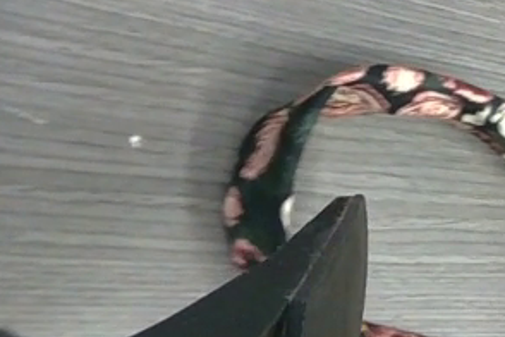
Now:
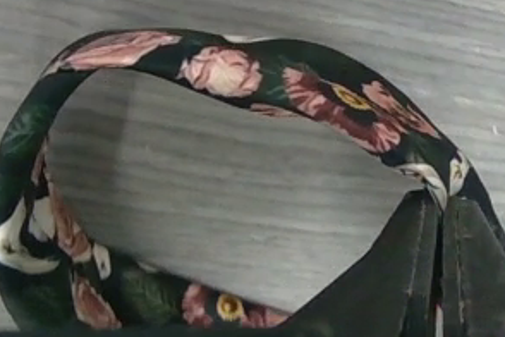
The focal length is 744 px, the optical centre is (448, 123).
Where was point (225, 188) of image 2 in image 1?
hidden
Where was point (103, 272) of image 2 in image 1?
hidden
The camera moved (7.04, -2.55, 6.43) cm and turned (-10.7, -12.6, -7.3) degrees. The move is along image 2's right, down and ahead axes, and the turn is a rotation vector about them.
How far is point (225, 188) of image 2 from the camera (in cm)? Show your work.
Match in image 1: hidden, so can't triangulate
Depth ≈ 17.5 cm
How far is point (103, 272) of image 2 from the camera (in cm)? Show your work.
Match in image 1: hidden, so can't triangulate
Depth ≈ 16.7 cm
